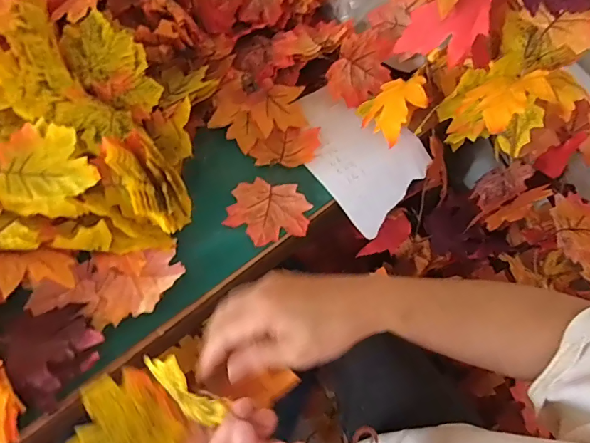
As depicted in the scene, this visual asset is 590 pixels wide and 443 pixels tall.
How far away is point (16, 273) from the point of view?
0.382m

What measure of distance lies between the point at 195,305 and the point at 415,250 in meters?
0.373

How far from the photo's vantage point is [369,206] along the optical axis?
497 millimetres

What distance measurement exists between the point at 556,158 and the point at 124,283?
1.859 ft

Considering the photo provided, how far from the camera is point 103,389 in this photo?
0.340 meters

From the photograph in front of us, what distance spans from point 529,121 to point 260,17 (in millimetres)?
363

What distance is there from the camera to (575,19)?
0.383 meters

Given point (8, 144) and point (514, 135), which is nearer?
point (8, 144)

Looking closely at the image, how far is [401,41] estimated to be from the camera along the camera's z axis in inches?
17.71

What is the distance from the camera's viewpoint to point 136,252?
0.448 m

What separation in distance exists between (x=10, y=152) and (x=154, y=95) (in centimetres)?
15.7

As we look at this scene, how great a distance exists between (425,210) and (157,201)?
0.391 metres

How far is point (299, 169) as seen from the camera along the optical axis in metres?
0.515

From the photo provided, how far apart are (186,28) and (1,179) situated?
25.9 cm

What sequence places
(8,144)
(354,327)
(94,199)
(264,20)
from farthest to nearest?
(264,20) → (94,199) → (8,144) → (354,327)

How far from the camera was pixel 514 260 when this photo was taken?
0.617 m

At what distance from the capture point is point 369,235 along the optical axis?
487mm

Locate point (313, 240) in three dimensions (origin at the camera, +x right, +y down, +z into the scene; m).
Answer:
(0.037, 0.038, 0.865)

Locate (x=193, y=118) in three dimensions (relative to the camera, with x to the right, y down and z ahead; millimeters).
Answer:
(-130, -132, 552)

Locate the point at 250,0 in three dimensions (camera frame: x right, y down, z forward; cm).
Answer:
(-5.9, -29.7, 57.9)

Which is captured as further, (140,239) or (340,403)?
(340,403)

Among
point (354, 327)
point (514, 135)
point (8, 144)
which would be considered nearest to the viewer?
point (354, 327)
